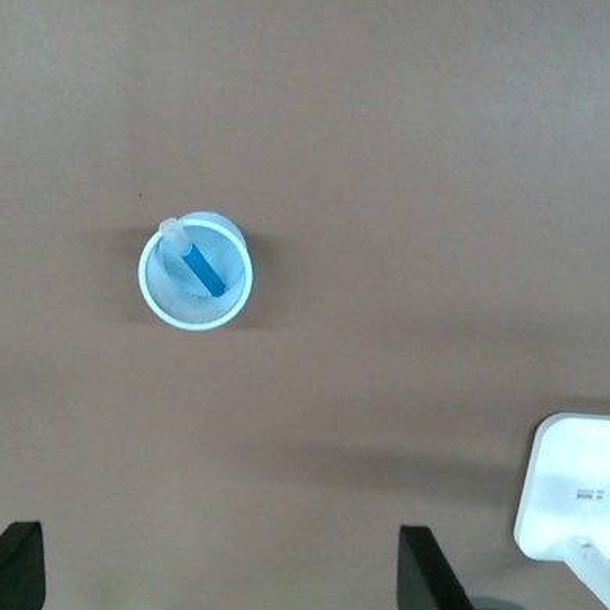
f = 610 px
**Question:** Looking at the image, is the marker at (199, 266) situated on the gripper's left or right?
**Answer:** I'm going with left.

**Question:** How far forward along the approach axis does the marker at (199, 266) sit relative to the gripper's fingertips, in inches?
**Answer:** 15.1 inches from the fingertips.

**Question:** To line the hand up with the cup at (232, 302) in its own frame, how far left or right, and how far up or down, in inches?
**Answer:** Shift 0.6 inches left and 1.3 inches up.

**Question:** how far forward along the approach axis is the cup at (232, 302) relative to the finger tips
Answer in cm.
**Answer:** Around 34.8 centimetres forward.

